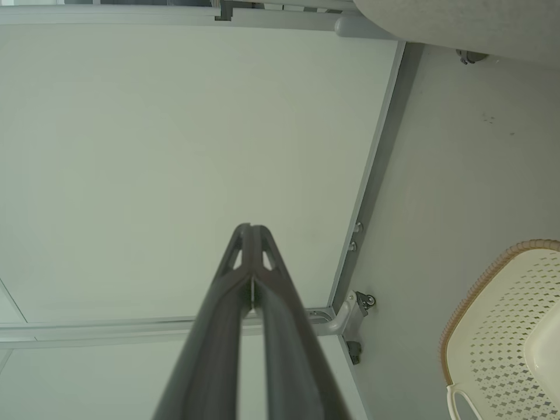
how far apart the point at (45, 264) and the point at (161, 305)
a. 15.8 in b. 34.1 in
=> a. 15.8 in
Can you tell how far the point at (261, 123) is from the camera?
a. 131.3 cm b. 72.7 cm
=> b. 72.7 cm
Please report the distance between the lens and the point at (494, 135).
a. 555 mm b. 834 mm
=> a. 555 mm
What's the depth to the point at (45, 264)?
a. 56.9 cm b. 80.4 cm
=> b. 80.4 cm
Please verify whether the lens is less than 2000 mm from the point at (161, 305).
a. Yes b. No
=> a. Yes
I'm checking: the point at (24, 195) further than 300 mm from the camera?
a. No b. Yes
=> b. Yes
